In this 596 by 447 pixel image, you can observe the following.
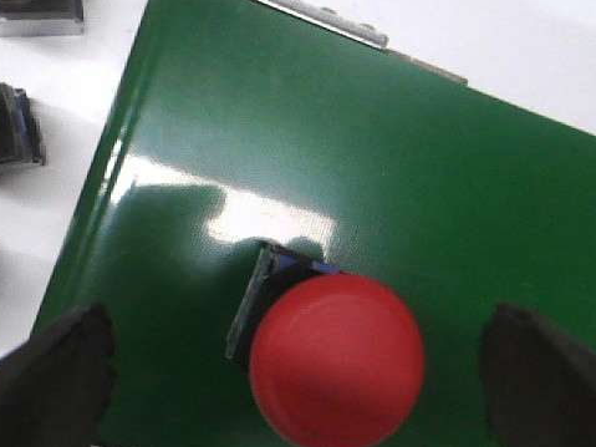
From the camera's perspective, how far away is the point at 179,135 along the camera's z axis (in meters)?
0.20

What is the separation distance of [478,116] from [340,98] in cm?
5.0

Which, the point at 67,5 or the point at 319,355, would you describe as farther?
the point at 67,5

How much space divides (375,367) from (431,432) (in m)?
0.09

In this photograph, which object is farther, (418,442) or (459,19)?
(459,19)

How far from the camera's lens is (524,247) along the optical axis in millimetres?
219

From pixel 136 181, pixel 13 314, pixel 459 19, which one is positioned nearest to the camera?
pixel 136 181

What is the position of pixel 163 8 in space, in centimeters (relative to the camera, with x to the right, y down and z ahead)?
(-4.3, -6.9, 19.4)

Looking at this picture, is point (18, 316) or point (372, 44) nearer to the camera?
point (372, 44)

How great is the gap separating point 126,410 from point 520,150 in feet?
0.52

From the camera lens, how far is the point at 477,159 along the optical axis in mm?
215

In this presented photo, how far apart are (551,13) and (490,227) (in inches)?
5.53

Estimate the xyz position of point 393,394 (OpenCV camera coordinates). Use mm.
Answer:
(22, 38, 139)

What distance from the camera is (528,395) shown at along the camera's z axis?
0.10 m

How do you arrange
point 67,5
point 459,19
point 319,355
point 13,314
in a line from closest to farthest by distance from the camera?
point 319,355 < point 67,5 < point 13,314 < point 459,19

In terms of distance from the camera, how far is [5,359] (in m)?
0.09

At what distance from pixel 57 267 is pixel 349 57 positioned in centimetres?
11.7

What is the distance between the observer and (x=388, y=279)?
0.690 ft

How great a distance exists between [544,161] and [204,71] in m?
0.12

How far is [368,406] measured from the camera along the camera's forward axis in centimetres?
13.8

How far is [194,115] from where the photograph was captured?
0.20 metres

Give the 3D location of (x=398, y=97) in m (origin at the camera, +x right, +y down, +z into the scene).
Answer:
(0.035, -0.043, 0.209)

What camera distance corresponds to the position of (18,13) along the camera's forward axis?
0.731 feet
